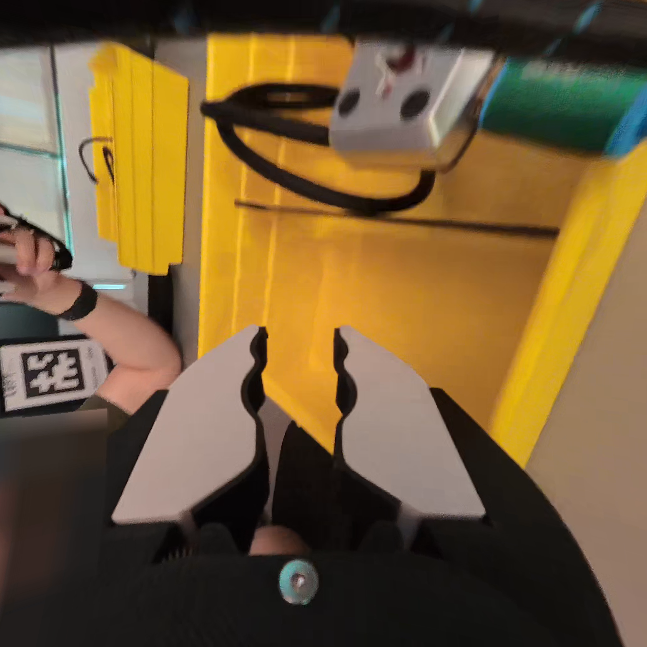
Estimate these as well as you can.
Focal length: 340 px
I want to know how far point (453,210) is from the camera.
19.9 cm.

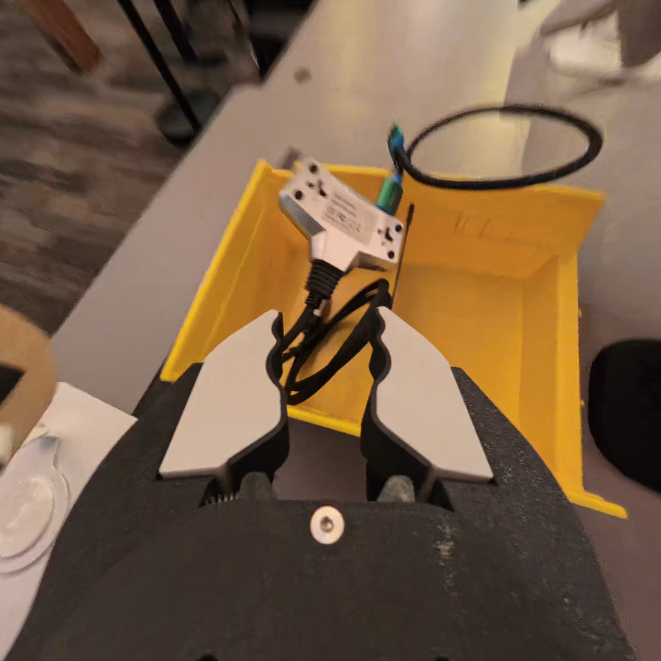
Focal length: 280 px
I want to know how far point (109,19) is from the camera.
218.1 cm.

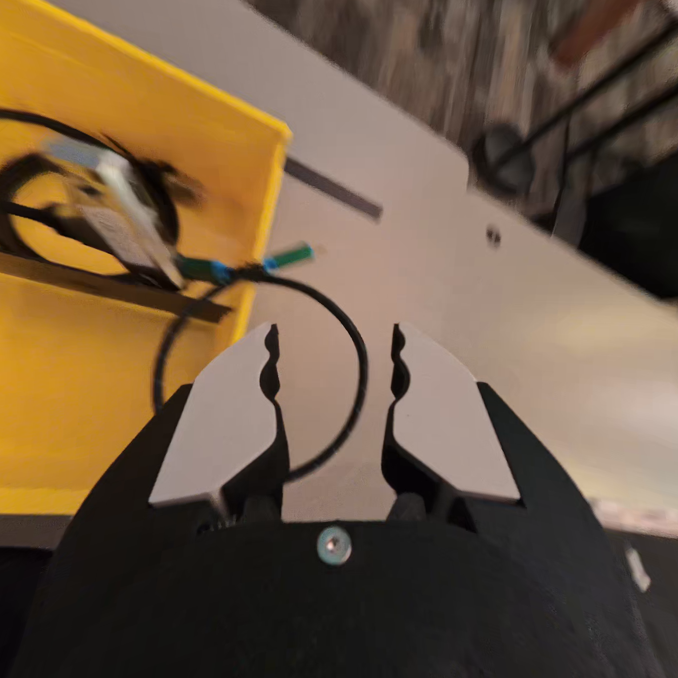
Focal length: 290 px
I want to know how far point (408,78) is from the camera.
144.1 cm.

